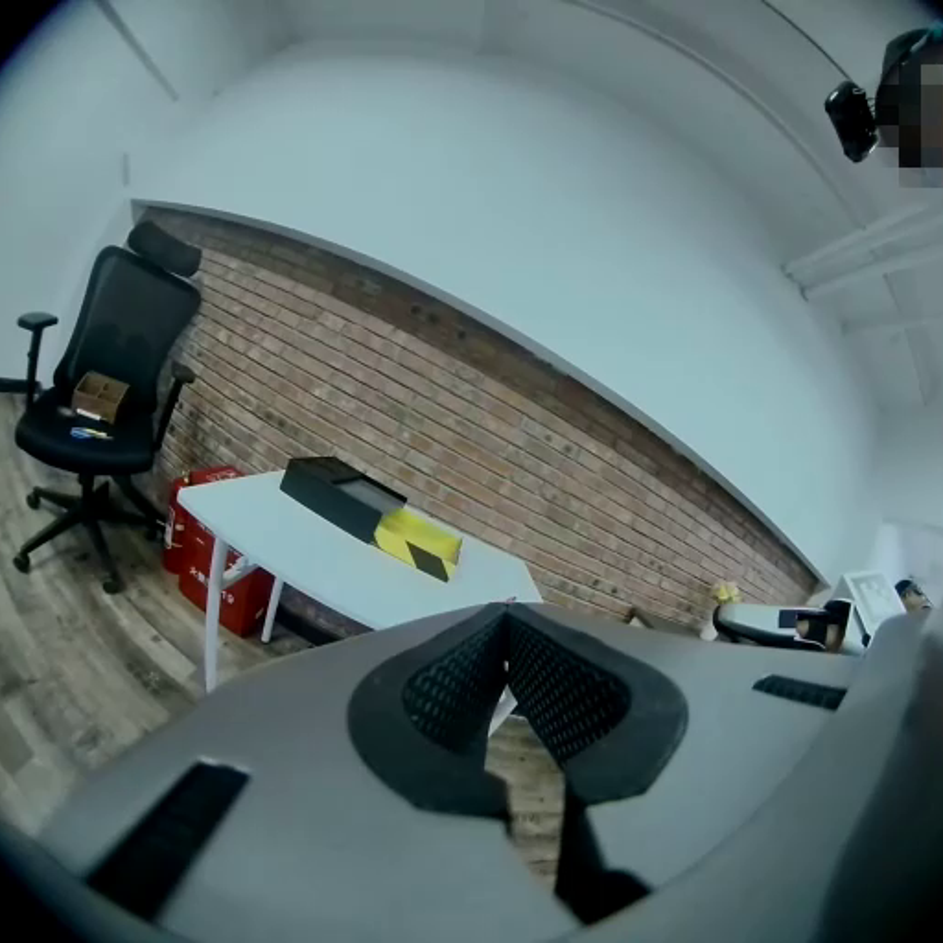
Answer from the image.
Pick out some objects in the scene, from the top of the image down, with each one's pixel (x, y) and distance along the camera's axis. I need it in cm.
- black and yellow box: [347, 498], 54.8 cm
- yellow flower: [722, 592], 104.5 cm

